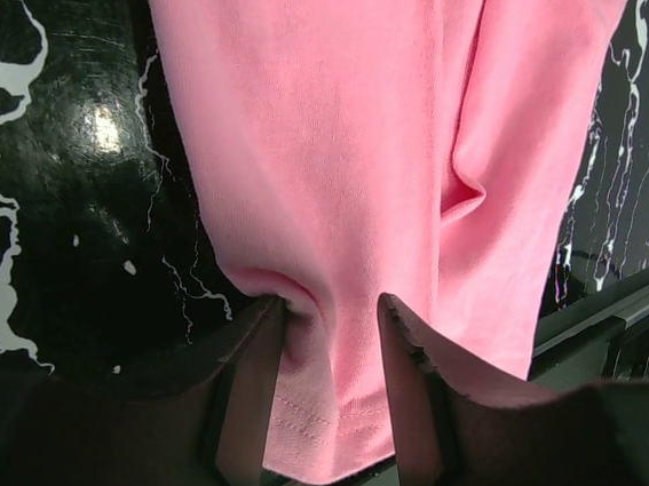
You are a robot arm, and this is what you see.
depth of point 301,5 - 5.0 in.
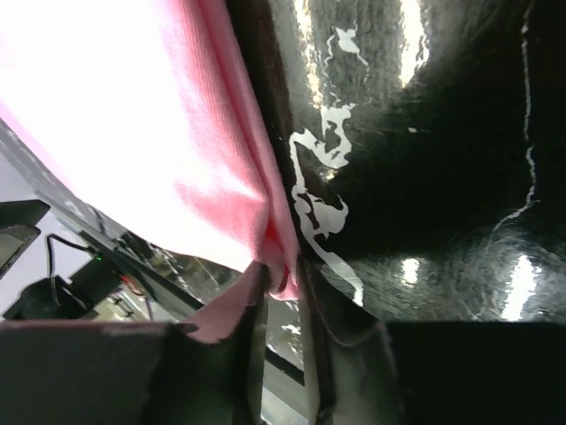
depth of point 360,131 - 3.5 in.
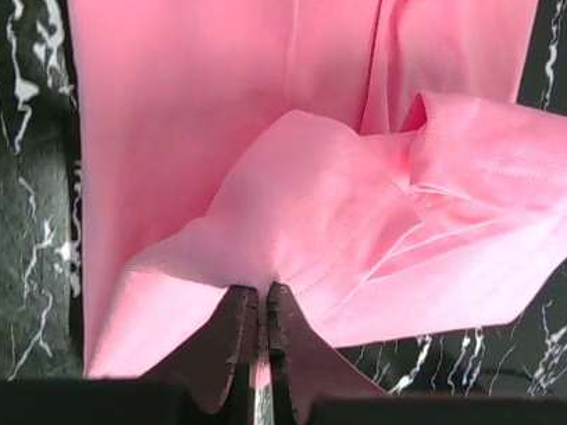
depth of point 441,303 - 11.0 in.
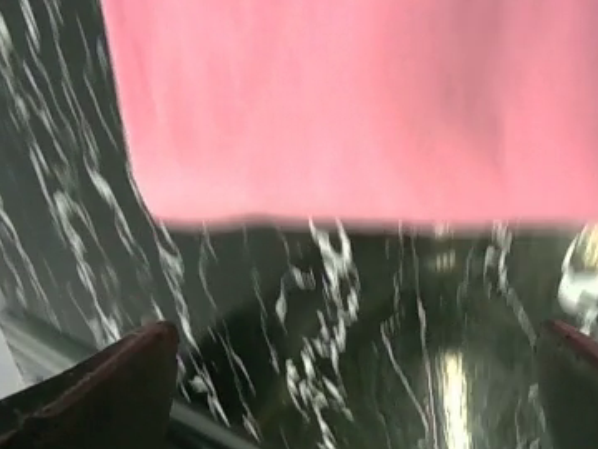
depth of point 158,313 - 19.2 in.
